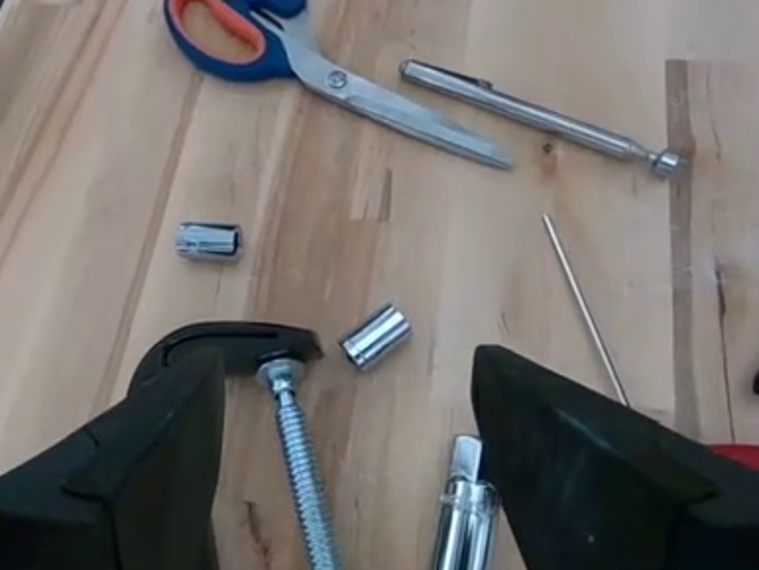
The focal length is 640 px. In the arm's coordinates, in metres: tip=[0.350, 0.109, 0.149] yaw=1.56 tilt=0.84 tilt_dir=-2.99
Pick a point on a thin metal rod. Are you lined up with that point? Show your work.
Thin metal rod: at (547, 219)
Where the gripper would land if lowered vertically: (387, 482)
Offset right in the image ≈ 0.076 m
Offset up in the image ≈ 0.106 m
Image right, in the arm's axes = (cos(yaw), sin(yaw)) = (cos(1.56), sin(1.56)) = (0.011, 1.000)
Image up, in the arm's axes = (-sin(yaw), cos(yaw)) = (-1.000, 0.011)
Move = offset right × image right + offset up × image up = 0.076 × (0.011, 1.000) + 0.106 × (-1.000, 0.011) = (-0.105, 0.077) m
Target = tip + move = (0.350, 0.109) + (-0.105, 0.077) = (0.245, 0.186) m
Distance to move = √((-0.105)² + 0.077²) = 0.130 m
Lined up (within 0.02 m)? 0.130 ≥ 0.02, so no
